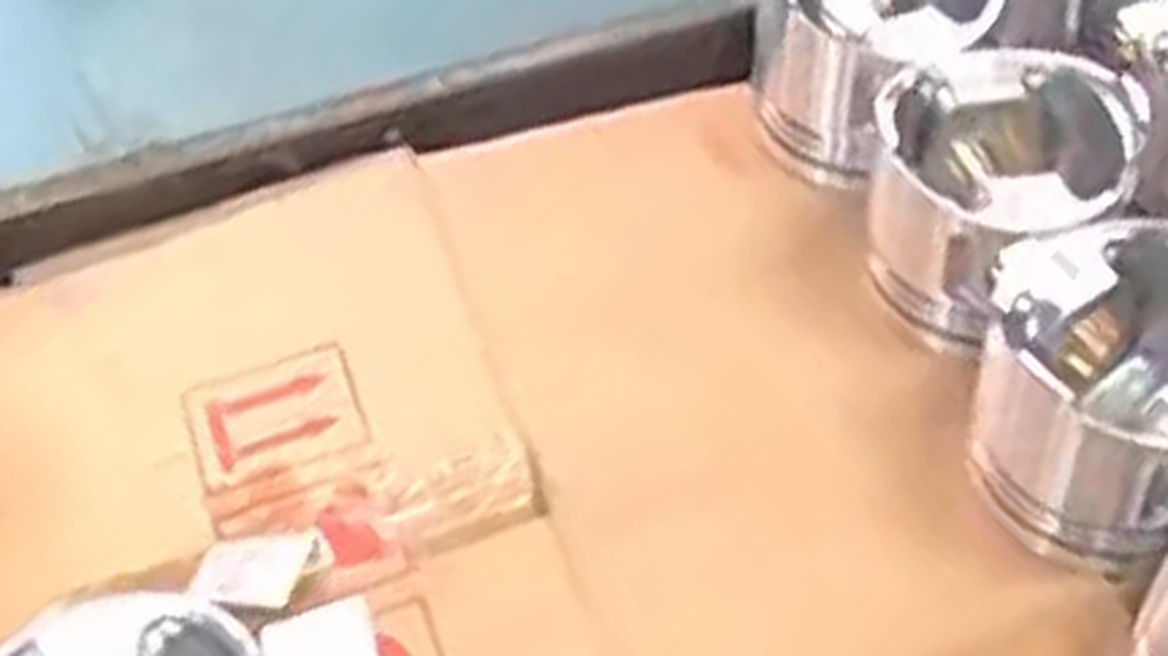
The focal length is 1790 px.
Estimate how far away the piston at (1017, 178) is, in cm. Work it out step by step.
Opposite edges: (971, 51), (971, 352)
Real span ≈ 13.2 cm
Apparent span = 352 − 51 = 301 px
Depth = focal length × real span / apparent span = 1790 × 13.2 / 301 = 78.5 cm
